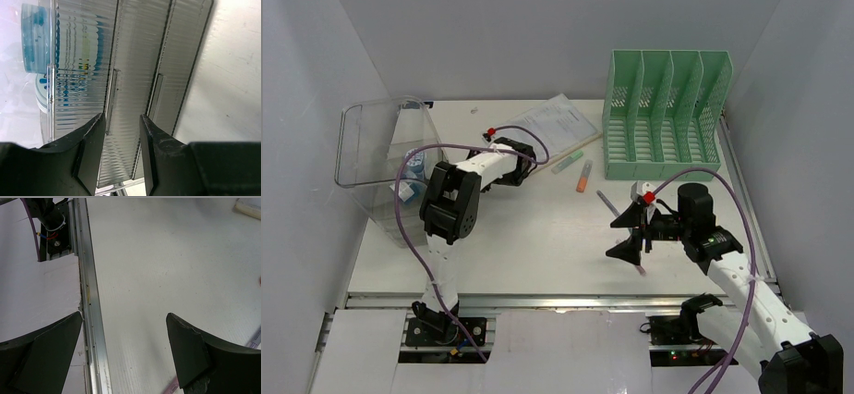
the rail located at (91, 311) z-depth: 355 millimetres.
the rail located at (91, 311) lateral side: Left.
